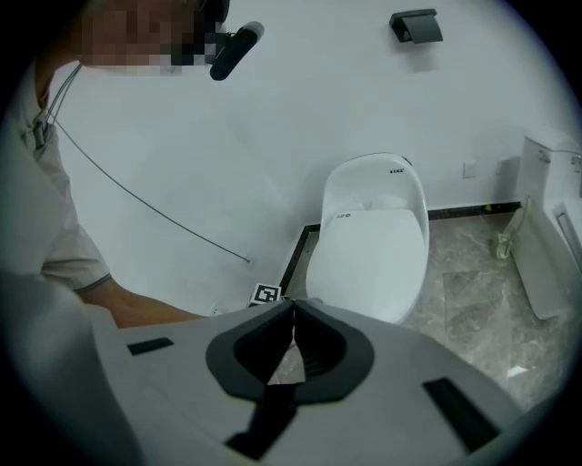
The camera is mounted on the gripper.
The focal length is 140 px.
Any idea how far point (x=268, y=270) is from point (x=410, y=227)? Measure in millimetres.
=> 834
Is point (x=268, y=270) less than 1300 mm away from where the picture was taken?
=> yes
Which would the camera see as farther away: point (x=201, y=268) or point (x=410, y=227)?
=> point (x=201, y=268)
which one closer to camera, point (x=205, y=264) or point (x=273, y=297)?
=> point (x=273, y=297)
